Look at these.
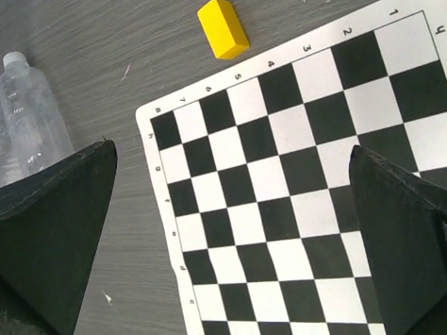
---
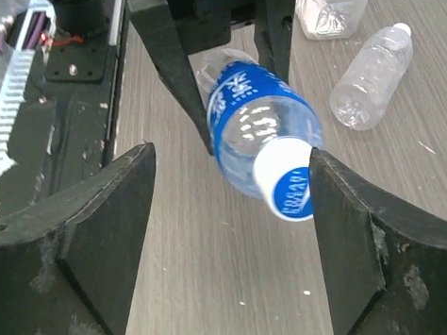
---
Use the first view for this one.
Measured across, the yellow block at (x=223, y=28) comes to 0.035 m.
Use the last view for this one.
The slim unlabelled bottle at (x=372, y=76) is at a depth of 0.469 m.
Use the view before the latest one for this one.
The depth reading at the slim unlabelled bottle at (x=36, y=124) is 0.506 m.
